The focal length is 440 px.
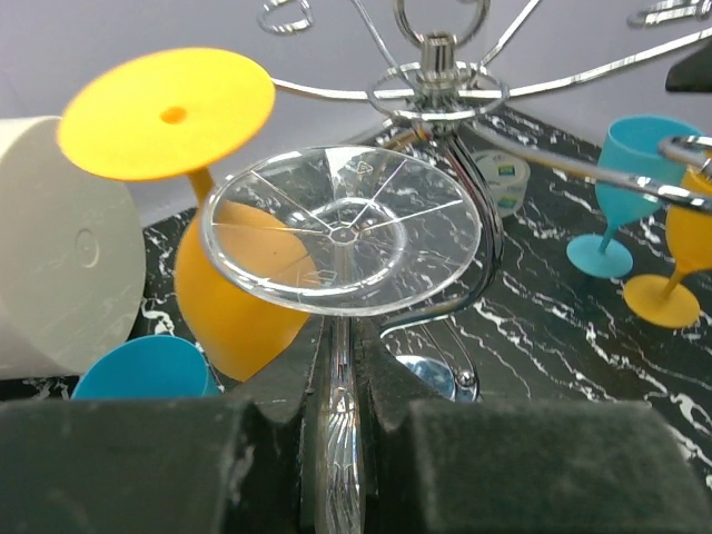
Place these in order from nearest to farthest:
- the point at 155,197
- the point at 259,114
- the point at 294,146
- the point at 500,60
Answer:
the point at 259,114 → the point at 155,197 → the point at 294,146 → the point at 500,60

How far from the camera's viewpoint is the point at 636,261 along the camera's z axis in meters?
0.524

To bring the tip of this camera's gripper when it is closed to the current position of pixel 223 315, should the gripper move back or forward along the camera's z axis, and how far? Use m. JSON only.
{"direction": "forward", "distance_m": 0.068}

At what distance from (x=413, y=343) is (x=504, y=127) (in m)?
0.484

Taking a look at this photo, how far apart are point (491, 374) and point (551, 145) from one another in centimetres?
45.7

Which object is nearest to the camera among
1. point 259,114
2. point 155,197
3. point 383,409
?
point 383,409

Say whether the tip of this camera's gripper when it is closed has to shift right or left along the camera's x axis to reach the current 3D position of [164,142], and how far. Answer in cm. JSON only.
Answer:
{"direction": "left", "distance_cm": 6.0}

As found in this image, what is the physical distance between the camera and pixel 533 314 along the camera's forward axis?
48.2 centimetres

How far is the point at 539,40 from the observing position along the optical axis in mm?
763

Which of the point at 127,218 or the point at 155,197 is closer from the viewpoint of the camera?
the point at 127,218

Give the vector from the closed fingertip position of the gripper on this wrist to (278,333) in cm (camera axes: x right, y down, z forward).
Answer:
(-3.4, 1.4, 7.9)

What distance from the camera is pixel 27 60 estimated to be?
0.486 metres

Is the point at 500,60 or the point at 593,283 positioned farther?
the point at 500,60

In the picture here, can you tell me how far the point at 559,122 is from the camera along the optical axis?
76.8cm

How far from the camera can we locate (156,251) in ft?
1.970

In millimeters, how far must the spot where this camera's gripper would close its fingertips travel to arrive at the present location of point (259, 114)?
77

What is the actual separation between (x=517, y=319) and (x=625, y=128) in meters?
0.229

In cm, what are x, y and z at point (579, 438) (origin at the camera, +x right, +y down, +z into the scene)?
(1.7, 1.2, 3.2)

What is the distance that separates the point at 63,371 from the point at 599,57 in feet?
2.741

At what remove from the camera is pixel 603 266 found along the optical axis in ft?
1.702

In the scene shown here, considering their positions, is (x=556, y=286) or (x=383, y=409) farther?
(x=556, y=286)

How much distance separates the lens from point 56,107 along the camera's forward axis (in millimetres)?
524

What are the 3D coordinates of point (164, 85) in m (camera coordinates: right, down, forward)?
(-0.069, -0.069, 0.162)

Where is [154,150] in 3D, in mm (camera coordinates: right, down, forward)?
(-64, -39, 143)

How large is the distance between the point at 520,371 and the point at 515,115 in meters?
0.537

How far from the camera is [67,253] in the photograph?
0.385 m

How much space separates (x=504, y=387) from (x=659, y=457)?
427 millimetres
